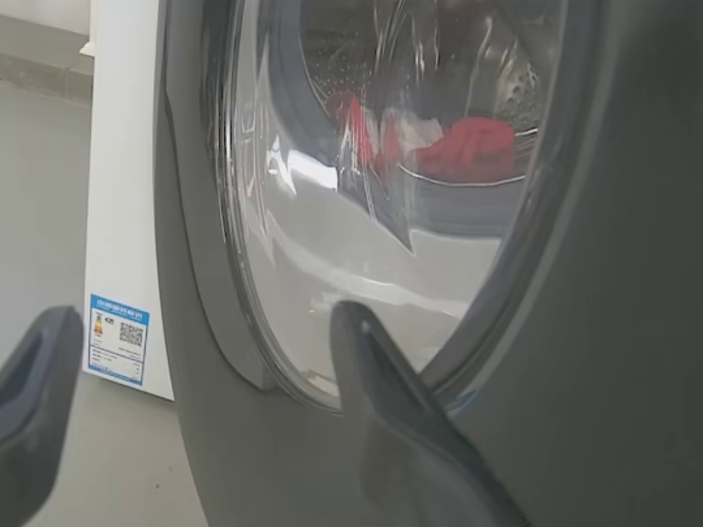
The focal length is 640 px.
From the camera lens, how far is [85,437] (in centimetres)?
58.9

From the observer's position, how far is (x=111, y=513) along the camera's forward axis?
21.26 inches

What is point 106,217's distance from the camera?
21.00 inches

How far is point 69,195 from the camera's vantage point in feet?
2.930

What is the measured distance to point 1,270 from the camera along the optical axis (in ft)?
2.391

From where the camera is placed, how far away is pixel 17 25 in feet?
3.874

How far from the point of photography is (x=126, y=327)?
0.584 meters

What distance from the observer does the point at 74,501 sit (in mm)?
532
